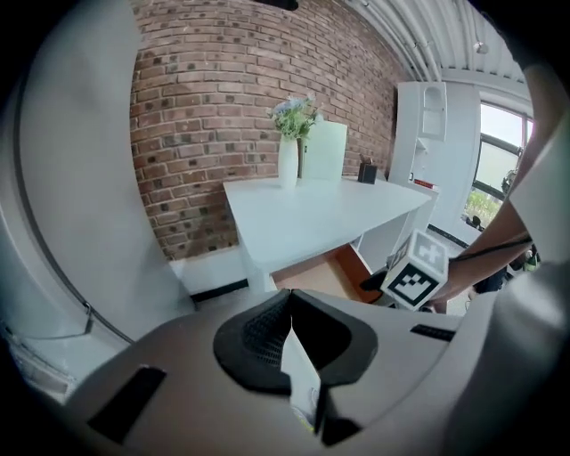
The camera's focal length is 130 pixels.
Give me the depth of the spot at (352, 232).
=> 247 millimetres
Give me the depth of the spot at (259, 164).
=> 669 millimetres
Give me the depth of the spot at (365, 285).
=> 294 millimetres
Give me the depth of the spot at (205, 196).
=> 601 millimetres
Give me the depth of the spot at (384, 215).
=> 322 millimetres
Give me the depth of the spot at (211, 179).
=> 583 millimetres
